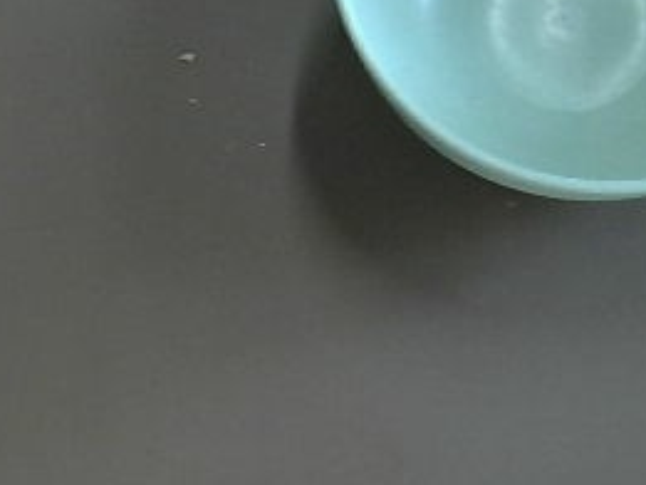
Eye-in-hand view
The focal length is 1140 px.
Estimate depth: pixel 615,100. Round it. 34 centimeters
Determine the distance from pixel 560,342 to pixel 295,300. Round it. 7 centimeters
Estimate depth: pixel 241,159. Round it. 34 centimeters
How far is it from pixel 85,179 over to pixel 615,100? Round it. 15 centimeters
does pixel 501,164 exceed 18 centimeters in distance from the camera Yes
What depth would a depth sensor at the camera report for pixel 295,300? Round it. 33 centimeters
